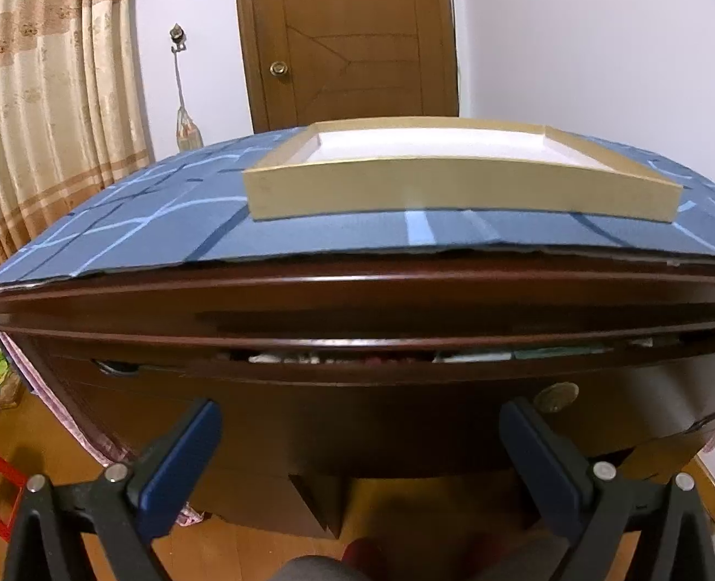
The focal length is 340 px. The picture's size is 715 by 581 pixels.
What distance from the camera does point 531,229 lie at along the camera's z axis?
0.15 m

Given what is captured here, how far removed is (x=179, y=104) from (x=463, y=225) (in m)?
1.36

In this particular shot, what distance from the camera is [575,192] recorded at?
0.17 metres

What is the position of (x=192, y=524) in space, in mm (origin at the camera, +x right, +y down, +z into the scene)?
(-430, 595, 629)

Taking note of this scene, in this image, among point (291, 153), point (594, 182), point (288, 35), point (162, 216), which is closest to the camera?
point (594, 182)

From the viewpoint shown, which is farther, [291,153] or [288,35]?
[288,35]

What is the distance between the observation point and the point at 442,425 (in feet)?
0.58

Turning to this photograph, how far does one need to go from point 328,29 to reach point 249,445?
4.657ft

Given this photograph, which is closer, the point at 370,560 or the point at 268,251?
the point at 268,251

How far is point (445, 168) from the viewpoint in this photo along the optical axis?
174 mm

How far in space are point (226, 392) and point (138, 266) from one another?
0.295 feet

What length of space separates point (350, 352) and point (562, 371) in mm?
116

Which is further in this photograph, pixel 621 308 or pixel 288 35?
pixel 288 35

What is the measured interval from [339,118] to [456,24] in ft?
2.40

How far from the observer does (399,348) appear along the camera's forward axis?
0.566 ft

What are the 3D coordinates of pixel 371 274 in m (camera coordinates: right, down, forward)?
(0.006, -0.007, 0.140)

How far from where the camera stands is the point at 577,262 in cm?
13.2

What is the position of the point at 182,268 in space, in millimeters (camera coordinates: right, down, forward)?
(-90, -12, 156)

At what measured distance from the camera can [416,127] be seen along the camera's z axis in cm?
38.2

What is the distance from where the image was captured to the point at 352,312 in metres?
0.16

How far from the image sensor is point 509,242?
13.6cm

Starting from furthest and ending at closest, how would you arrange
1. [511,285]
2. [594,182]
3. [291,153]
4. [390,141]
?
1. [390,141]
2. [291,153]
3. [594,182]
4. [511,285]

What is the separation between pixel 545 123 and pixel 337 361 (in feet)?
3.88
